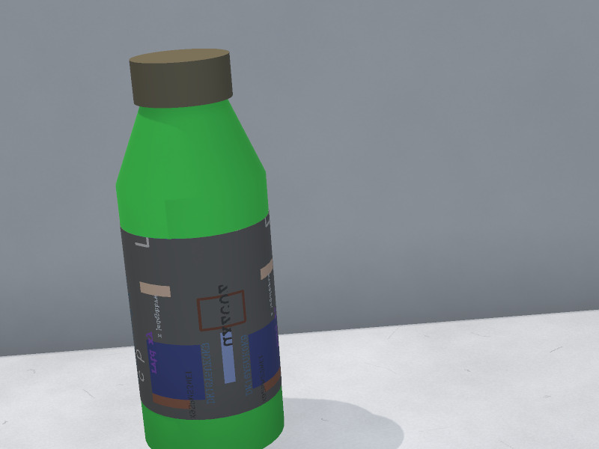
How far off is the spot at pixel 145,99 from whoever took this picture? Report lengths in centimeters.
30.3 cm

how much further is the spot at pixel 379,46 than the spot at pixel 156,156 from the cam
Report lengths in centimeters.
9.7 cm

Between the bottle @ 198,260 and the spot at pixel 402,163, which is further from where the shot was taken?
the spot at pixel 402,163

What distance separates the spot at pixel 258,110 from the camera? Report lengths in centimeters.
40.4 cm

